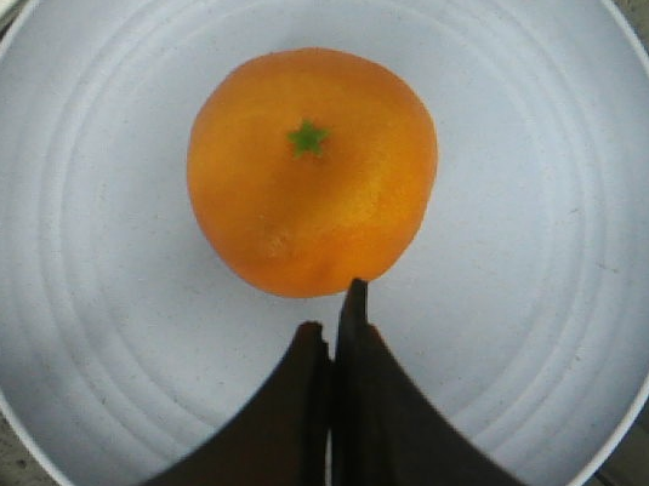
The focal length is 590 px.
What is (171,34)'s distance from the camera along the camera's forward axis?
0.703 feet

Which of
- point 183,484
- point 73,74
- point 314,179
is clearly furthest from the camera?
point 73,74

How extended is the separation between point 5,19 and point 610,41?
0.673ft

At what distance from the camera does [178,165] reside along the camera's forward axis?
212 mm

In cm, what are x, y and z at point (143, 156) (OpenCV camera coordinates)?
(-6.4, -3.0, 21.2)

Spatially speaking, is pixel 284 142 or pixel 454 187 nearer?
pixel 284 142

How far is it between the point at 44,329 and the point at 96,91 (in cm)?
8.3

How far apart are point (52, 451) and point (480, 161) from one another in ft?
0.548

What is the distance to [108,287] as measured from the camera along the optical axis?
0.209 metres

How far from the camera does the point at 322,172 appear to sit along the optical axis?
0.152m

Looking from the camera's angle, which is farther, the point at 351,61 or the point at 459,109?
the point at 459,109

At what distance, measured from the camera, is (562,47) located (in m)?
0.202

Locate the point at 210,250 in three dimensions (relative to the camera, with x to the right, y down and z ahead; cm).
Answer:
(-4.0, 0.3, 21.0)

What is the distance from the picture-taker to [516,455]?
0.207 metres

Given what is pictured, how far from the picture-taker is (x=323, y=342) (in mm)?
120

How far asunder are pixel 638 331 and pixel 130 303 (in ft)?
0.558

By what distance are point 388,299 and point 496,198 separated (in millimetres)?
54

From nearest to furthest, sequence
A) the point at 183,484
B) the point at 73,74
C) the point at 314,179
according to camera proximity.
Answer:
the point at 183,484, the point at 314,179, the point at 73,74

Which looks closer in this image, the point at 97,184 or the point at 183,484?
the point at 183,484

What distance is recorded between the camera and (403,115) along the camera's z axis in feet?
0.517

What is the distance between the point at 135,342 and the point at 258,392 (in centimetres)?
12.8

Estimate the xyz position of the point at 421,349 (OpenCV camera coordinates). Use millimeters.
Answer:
(34, 38, 210)

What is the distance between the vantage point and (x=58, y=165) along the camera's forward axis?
0.208m
